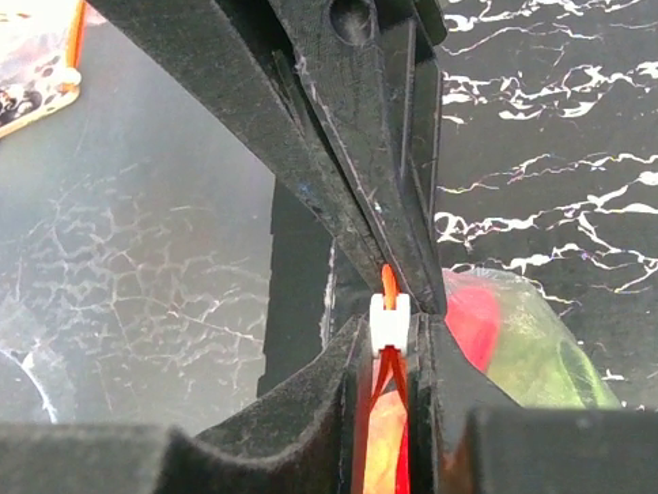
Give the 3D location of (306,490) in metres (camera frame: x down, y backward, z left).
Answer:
(0.024, -0.059, 0.002)

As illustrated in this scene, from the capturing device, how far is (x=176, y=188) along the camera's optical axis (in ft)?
1.95

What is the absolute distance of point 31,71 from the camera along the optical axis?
726 millimetres

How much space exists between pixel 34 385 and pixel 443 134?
42.0 centimetres

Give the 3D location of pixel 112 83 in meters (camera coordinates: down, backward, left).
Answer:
(-0.178, -0.690, 0.232)

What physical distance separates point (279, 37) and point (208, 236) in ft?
1.43

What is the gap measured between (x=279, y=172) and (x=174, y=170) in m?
0.49

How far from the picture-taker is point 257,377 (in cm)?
47.7

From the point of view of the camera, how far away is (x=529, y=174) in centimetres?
46.3

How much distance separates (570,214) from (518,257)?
54 mm

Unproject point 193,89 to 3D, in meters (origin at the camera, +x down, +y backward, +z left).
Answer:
(-0.032, -0.127, 0.027)

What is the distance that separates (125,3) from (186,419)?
0.42m

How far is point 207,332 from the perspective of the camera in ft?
1.68

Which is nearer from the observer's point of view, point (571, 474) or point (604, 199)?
point (571, 474)

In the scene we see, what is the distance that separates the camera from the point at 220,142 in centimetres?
59.7

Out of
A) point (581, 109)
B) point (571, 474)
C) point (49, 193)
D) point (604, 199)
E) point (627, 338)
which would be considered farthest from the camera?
point (49, 193)

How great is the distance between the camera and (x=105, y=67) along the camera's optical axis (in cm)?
70.5

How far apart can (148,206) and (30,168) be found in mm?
170

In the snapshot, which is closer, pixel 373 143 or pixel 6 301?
pixel 373 143

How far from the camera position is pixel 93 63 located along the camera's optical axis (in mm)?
715

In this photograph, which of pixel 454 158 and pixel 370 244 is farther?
pixel 454 158

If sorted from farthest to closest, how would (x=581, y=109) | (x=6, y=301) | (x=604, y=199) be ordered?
(x=6, y=301) > (x=581, y=109) > (x=604, y=199)

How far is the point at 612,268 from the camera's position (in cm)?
40.7
